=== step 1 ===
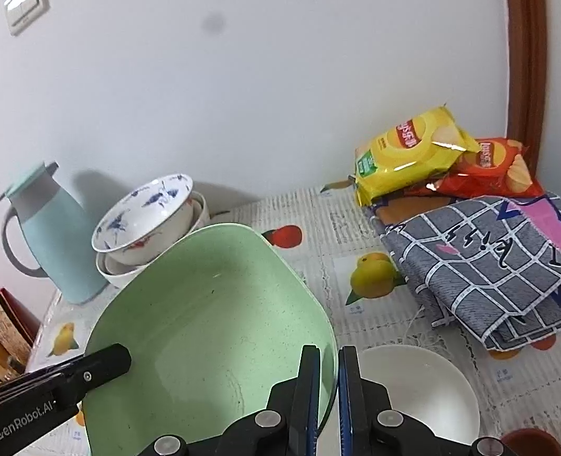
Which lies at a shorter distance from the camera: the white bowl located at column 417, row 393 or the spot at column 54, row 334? white bowl located at column 417, row 393
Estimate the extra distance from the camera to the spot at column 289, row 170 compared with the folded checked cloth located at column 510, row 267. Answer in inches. 10.9
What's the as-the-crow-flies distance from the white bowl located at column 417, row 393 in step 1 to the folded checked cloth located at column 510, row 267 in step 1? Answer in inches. 6.9
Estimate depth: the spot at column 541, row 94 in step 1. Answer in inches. 16.0
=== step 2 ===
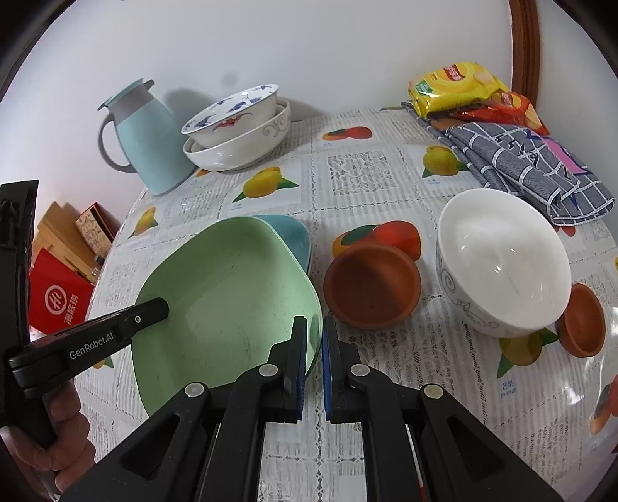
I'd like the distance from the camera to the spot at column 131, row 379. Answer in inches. 7.4
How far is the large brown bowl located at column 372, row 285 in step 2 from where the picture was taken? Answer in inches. 7.2
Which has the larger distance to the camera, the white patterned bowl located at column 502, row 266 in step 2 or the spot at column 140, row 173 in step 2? spot at column 140, row 173 in step 2
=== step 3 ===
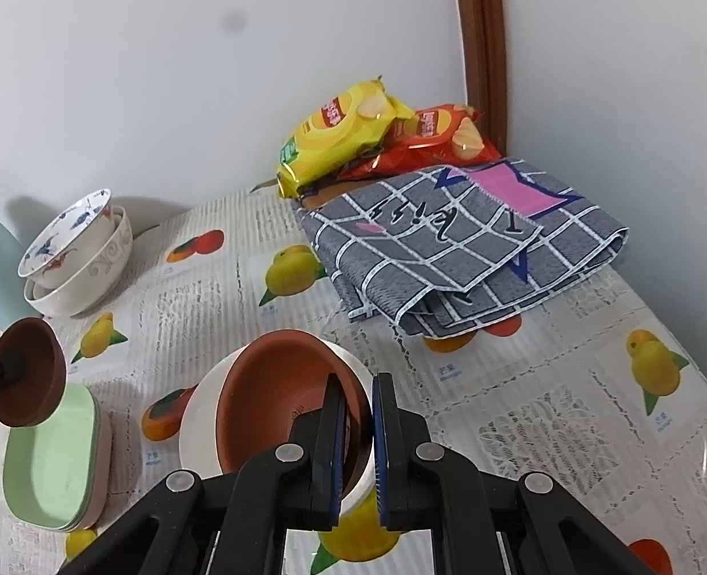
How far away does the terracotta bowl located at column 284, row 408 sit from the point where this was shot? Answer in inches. 5.0
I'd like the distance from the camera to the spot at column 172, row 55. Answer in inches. 14.3
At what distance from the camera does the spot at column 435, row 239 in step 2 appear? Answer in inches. 8.2
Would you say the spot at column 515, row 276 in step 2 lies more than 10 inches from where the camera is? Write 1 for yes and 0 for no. 0
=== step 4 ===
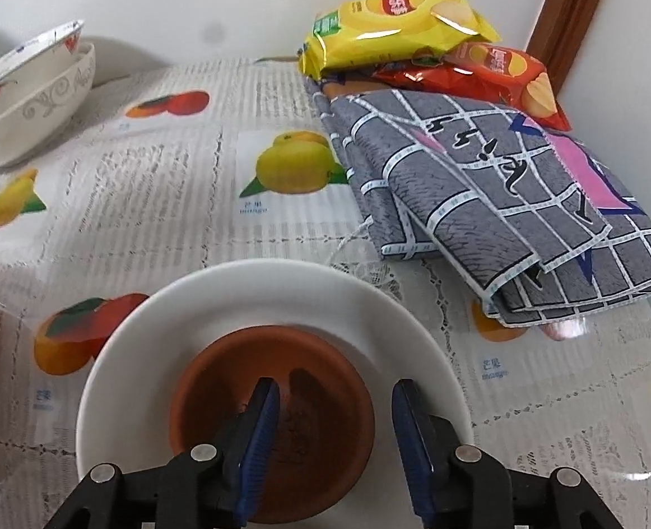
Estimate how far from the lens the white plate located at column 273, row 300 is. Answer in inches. 4.7
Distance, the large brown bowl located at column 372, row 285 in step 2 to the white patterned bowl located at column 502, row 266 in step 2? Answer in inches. 5.1
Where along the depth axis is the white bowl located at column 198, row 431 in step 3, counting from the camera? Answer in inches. 7.3
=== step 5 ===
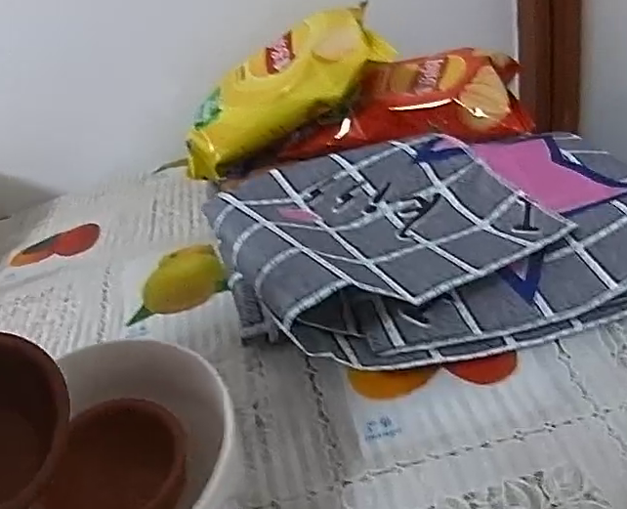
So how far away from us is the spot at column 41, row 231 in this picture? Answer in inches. 20.4
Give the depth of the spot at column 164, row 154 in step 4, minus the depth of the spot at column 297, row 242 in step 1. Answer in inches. -8.3
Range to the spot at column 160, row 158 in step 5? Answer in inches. 23.8
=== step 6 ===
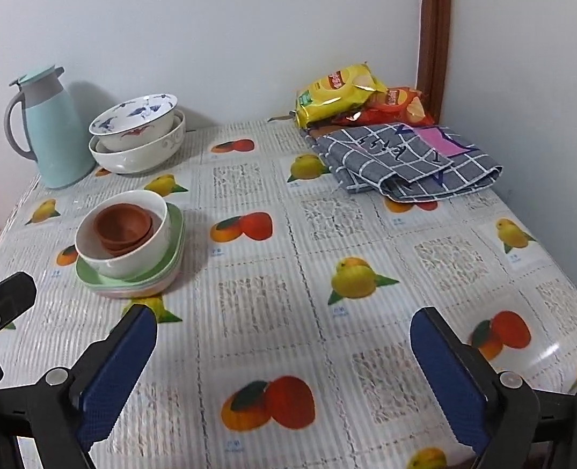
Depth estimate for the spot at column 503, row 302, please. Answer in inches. 12.6
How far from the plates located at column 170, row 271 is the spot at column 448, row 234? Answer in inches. 14.0
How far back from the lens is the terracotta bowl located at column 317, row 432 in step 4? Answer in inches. 4.4
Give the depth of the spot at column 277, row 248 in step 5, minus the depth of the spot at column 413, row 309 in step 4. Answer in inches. 4.6
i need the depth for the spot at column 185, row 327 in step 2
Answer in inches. 6.6
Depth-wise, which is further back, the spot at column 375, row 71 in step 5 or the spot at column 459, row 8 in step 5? spot at column 459, row 8 in step 5
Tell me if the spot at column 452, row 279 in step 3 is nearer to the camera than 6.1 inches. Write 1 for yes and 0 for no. 0
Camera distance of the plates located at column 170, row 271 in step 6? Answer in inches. 14.0
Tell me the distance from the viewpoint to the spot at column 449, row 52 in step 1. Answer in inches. 17.3
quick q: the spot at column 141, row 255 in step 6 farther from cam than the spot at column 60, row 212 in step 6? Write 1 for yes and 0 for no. 0
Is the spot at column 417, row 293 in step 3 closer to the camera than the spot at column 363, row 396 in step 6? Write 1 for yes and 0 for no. 1
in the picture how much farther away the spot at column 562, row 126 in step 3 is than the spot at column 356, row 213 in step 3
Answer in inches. 2.9
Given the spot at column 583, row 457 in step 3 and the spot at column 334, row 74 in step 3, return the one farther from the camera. spot at column 334, row 74 in step 3
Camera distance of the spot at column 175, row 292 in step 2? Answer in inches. 6.9
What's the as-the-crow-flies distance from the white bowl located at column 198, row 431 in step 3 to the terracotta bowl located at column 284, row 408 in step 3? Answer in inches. 3.9
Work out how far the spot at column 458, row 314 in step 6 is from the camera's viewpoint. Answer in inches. 12.8
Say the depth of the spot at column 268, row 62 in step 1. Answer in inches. 17.8
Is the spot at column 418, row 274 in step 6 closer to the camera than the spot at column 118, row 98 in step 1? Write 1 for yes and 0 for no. 1
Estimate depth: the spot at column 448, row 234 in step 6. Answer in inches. 16.1
